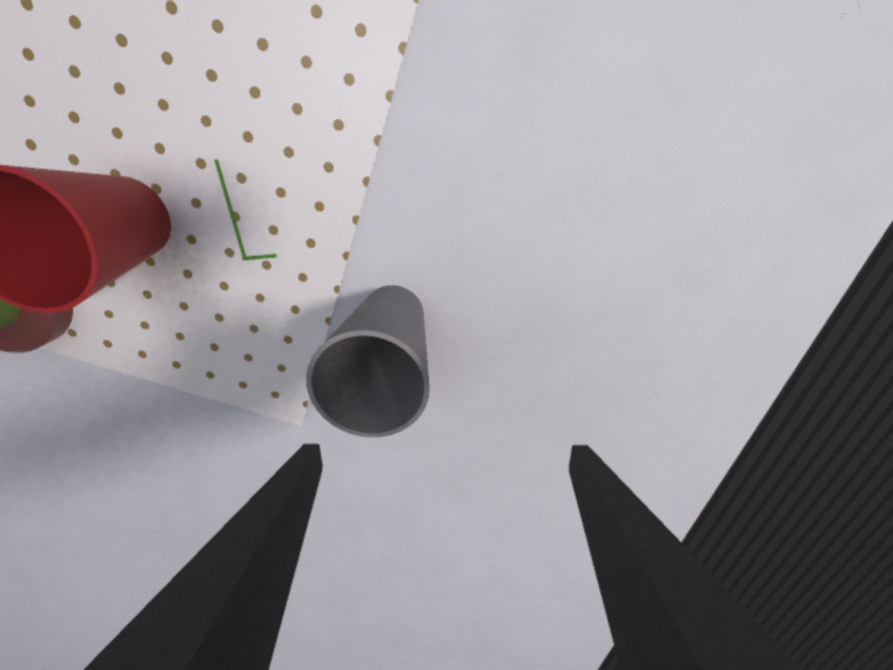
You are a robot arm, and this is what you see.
Left or right of the claw is the cup @ (57, 243)?
Answer: The answer is left.
What is the separation between the fingertips and the cup @ (373, 367)? Round it.
Answer: Around 19 centimeters to the cup @ (373, 367).
Left of the end effector or right of it, where's the hex key @ (235, 222)?
Answer: Left, judging by the image.
State whether the surface at (692, 439) appears left or right of the gripper.
Answer: Right, no doubt.
What lateral and vertical jog brings the TCP onto the line toward the surface at (617, 164)? Round it.
Answer: 12 centimeters right and 7 centimeters up to line up with the surface at (617, 164).
